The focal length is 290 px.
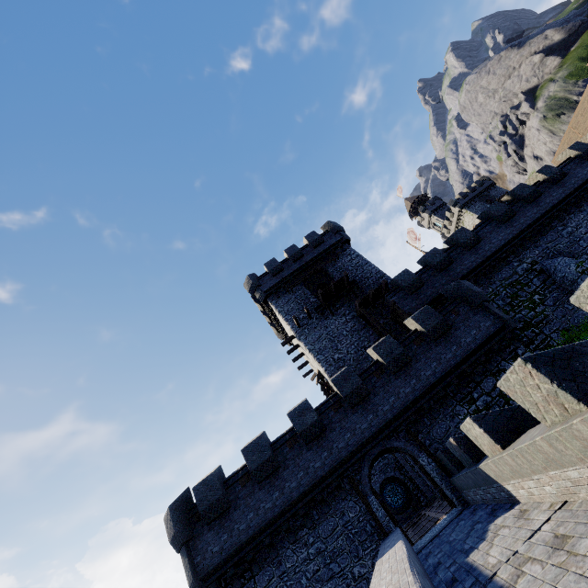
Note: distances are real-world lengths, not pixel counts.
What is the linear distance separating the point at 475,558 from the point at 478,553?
0.26m

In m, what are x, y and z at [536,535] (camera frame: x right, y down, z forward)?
(4.40, 4.39, 5.35)

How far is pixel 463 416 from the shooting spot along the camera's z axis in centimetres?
1466

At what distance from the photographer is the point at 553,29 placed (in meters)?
73.0

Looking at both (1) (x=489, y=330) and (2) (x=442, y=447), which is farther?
(1) (x=489, y=330)

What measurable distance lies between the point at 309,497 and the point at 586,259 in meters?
24.0

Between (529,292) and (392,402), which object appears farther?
(529,292)

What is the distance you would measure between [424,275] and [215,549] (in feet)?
69.2

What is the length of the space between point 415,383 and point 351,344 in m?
7.95

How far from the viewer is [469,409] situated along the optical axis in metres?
14.8

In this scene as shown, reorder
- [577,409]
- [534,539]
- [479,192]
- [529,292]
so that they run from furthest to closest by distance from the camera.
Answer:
[479,192] > [529,292] > [534,539] > [577,409]

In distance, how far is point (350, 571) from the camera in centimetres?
1254

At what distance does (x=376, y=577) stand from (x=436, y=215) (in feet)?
272

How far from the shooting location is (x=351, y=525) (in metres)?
13.4

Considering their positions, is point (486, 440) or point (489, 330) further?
point (489, 330)

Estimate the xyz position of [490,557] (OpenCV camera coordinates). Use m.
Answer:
(4.08, 5.47, 6.11)

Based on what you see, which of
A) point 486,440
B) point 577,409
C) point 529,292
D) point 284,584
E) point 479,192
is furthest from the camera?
point 479,192

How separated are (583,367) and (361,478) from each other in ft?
41.4

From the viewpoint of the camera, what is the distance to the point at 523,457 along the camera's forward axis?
6004 mm

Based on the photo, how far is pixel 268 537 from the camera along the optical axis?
13.6m

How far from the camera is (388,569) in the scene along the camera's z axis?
568cm

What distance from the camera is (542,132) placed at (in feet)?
235

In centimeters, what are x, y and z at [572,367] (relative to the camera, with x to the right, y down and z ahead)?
(424, 111, 447)
